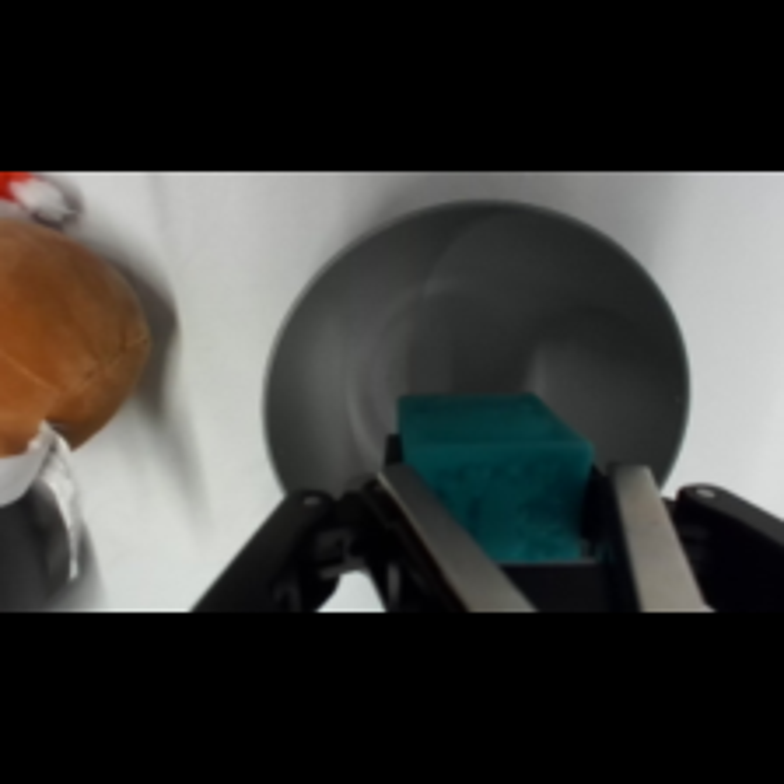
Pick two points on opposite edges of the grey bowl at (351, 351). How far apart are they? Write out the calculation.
True size ~ 16.1 cm
Opposite edges: (272, 355), (681, 337)
Size in pixels = sqrt((681 - 272)**2 + (355 - 337)**2) = 409 px
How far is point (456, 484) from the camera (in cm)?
12.0
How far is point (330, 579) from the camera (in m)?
0.11
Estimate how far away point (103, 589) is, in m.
0.27
